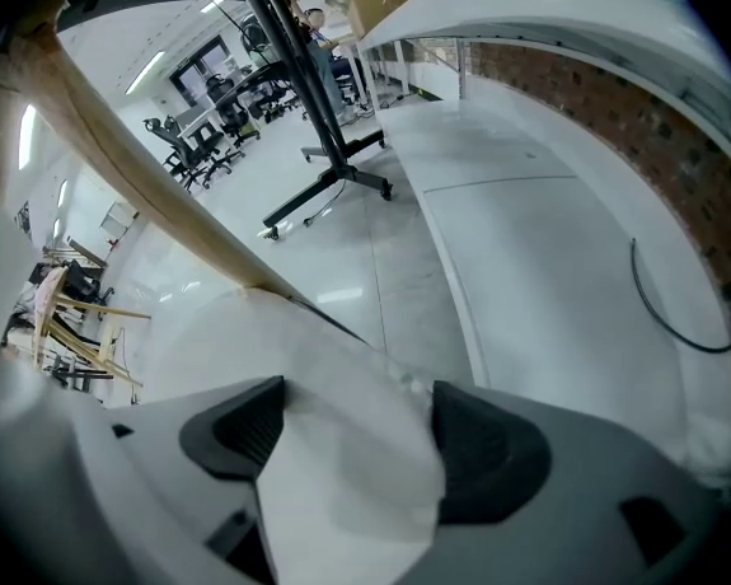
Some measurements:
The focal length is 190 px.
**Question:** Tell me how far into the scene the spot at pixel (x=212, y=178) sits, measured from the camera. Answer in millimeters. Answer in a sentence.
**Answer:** The spot at pixel (x=212, y=178) is at a depth of 1919 mm.

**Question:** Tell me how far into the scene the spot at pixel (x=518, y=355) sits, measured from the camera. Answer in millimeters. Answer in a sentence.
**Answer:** The spot at pixel (x=518, y=355) is at a depth of 284 mm.

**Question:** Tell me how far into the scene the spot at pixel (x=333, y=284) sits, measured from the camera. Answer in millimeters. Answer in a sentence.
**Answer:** The spot at pixel (x=333, y=284) is at a depth of 673 mm.

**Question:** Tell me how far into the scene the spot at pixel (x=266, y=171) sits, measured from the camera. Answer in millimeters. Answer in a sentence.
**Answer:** The spot at pixel (x=266, y=171) is at a depth of 1377 mm.

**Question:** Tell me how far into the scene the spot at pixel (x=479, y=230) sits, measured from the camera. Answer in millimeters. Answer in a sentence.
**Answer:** The spot at pixel (x=479, y=230) is at a depth of 399 mm.

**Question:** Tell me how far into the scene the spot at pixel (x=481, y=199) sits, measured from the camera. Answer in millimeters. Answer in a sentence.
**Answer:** The spot at pixel (x=481, y=199) is at a depth of 435 mm.

